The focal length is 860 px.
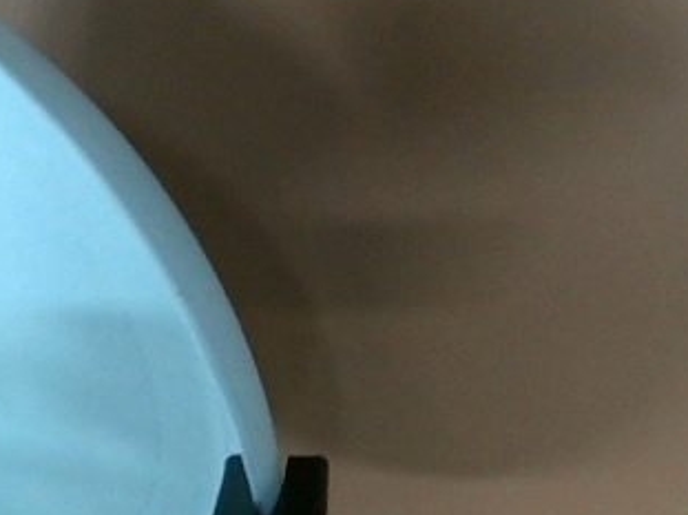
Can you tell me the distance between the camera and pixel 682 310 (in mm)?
224

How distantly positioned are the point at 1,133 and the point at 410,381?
15.6cm

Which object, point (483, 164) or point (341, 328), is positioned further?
point (341, 328)

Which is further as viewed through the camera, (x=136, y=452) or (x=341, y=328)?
(x=341, y=328)

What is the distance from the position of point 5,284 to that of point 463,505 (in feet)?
0.586

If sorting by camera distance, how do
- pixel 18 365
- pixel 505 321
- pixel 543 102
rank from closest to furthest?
pixel 18 365 < pixel 543 102 < pixel 505 321

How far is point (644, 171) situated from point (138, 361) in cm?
12.8

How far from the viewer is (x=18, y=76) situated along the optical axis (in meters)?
0.122

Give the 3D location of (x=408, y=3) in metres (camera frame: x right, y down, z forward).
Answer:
(0.016, -0.063, 0.206)

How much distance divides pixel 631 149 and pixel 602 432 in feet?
0.295

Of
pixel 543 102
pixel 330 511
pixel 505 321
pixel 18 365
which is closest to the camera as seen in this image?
pixel 18 365

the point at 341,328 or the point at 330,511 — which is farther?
the point at 330,511

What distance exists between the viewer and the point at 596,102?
204 millimetres

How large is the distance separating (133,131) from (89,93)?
0.68 inches

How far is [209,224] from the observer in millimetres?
259

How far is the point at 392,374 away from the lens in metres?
0.267

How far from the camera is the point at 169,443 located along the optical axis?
0.560ft

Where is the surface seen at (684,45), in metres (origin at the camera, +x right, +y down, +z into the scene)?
(0.077, -0.048, 0.191)

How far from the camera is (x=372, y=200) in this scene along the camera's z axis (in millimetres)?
237

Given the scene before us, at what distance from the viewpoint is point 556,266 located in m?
0.230

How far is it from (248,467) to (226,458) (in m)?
0.011

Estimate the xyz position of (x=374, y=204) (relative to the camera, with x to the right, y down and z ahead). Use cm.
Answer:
(0.9, -1.5, 23.7)

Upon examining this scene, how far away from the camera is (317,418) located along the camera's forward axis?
287 mm
